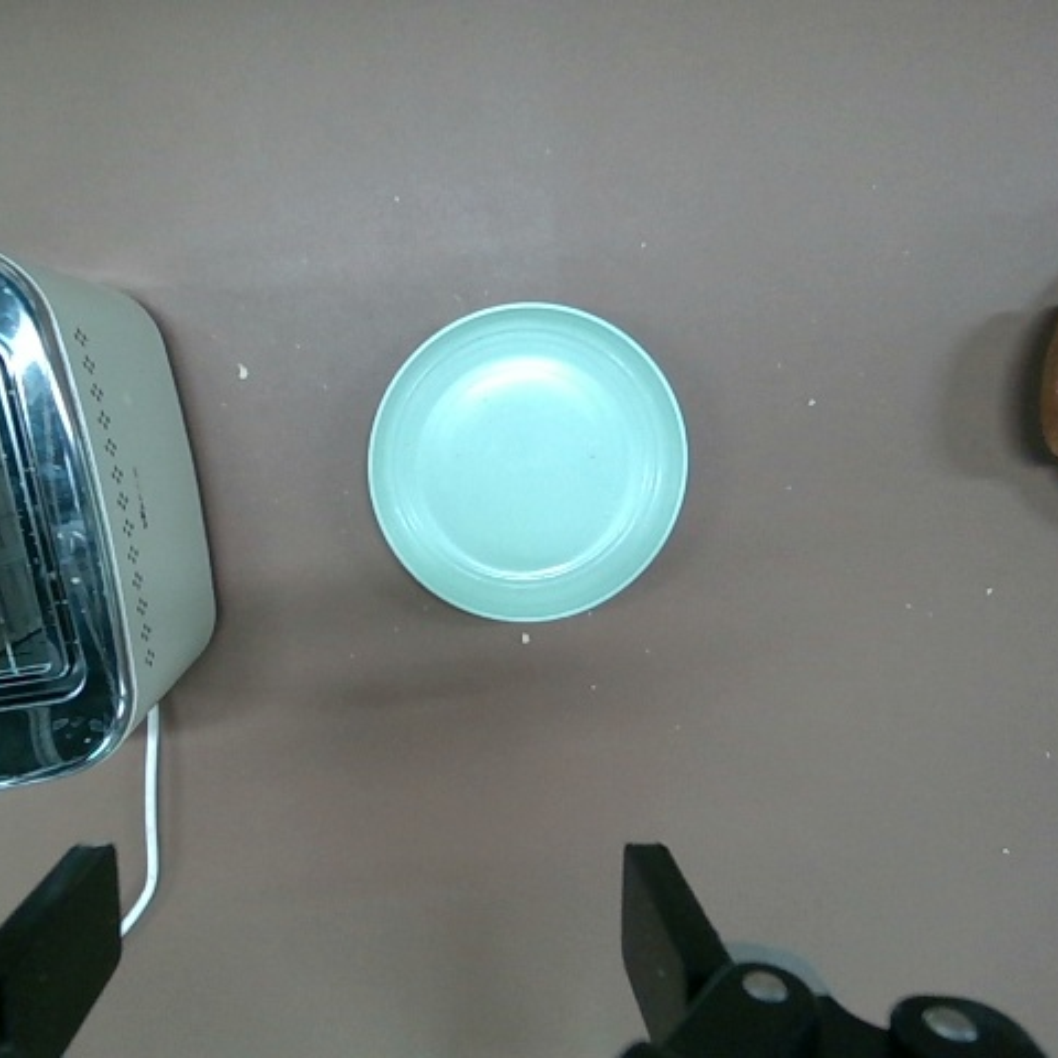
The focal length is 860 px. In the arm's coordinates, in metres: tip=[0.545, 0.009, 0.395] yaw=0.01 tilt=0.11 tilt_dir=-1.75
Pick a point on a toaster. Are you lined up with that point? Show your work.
Toaster: pixel (12, 386)
Where the gripper would land: (424, 516)
Gap right in the image: about -0.172 m
Gap up in the image: about 0.088 m
Image right, in the arm's axes = (cos(yaw), sin(yaw)) = (cos(0.01), sin(0.01)) = (1.000, 0.010)
Image up, in the arm's axes = (-sin(yaw), cos(yaw)) = (-0.010, 1.000)
Move = gap right * image right + gap up * image up = -0.172 * (1.000, 0.010) + 0.088 * (-0.010, 1.000) = (-0.173, 0.086) m
New position = tip + move = (0.545, 0.009) + (-0.173, 0.086) = (0.372, 0.095) m
Length of the move = sqrt((-0.173)^2 + 0.086^2) = 0.193 m
Lined up (within 0.02 m)? 0.193 >= 0.02, so no
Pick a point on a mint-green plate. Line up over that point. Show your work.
Mint-green plate: pixel (525, 457)
Where the gripper would land: (424, 516)
Gap right in the image: about 0.065 m
Gap up in the image: about 0.036 m
Image right, in the arm's axes = (cos(yaw), sin(yaw)) = (cos(0.01), sin(0.01)) = (1.000, 0.010)
Image up, in the arm's axes = (-sin(yaw), cos(yaw)) = (-0.010, 1.000)
Move = gap right * image right + gap up * image up = 0.065 * (1.000, 0.010) + 0.036 * (-0.010, 1.000) = (0.065, 0.037) m
New position = tip + move = (0.545, 0.009) + (0.065, 0.037) = (0.610, 0.046) m
Length of the move = sqrt(0.065^2 + 0.037^2) = 0.075 m
Lined up before moving (within 0.02 m)? 0.075 >= 0.02, so no
